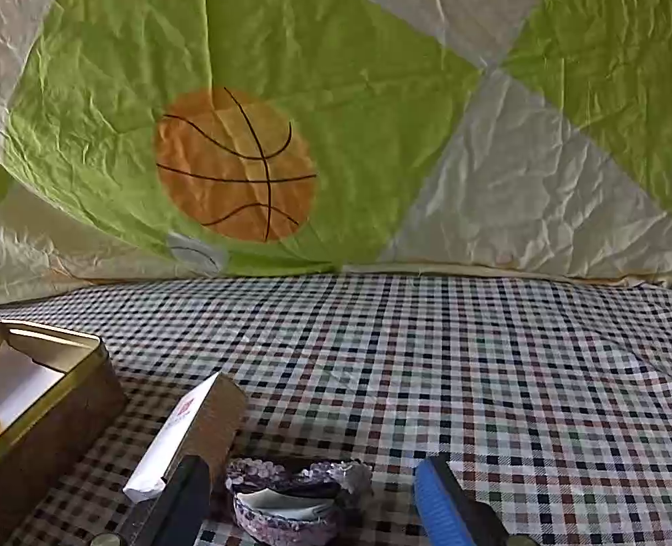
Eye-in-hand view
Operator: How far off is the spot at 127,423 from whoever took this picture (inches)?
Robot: roughly 9.2 in
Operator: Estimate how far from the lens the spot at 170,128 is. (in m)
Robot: roughly 0.353 m
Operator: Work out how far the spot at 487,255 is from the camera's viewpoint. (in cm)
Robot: roughly 38.5 cm
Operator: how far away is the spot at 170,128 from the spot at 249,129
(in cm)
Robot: roughly 7.8 cm
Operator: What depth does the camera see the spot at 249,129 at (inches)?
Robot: roughly 13.8 in
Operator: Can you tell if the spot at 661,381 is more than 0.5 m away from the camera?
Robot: no
